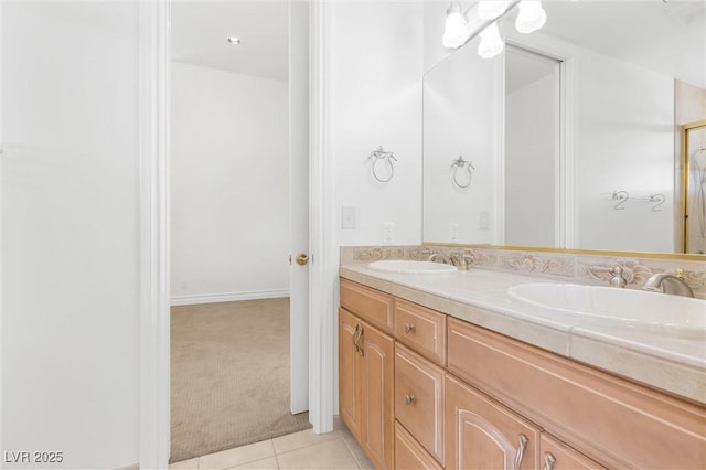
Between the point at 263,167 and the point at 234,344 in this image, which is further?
the point at 263,167

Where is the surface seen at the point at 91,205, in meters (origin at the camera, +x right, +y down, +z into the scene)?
(-1.10, -0.12, 1.31)

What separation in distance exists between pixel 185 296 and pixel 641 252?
4551 millimetres

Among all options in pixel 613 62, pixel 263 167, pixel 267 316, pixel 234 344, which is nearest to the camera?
pixel 613 62

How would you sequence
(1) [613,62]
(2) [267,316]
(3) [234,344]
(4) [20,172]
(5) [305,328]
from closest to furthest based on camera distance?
(1) [613,62]
(4) [20,172]
(5) [305,328]
(3) [234,344]
(2) [267,316]

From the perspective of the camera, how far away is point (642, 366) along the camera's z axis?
0.46m

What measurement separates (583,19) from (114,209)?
199cm

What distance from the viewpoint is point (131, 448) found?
54.1 inches

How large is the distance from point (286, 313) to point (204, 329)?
3.08ft

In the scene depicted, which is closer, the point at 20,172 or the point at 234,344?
the point at 20,172

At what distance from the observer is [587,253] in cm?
109

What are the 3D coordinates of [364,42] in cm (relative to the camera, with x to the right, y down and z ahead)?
(6, -108, 175)

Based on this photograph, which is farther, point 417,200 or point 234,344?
point 234,344

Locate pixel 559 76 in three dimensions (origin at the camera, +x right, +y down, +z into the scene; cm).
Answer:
(81, -62, 122)

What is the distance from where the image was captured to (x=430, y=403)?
940 millimetres

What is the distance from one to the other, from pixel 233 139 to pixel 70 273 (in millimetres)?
3561

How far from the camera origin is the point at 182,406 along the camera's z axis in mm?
1869

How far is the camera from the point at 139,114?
1.36m

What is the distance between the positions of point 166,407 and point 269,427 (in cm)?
54

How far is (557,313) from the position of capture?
1.97 feet

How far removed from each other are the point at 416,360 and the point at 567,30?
53.1 inches

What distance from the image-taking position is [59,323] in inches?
50.4

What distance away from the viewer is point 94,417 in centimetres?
133
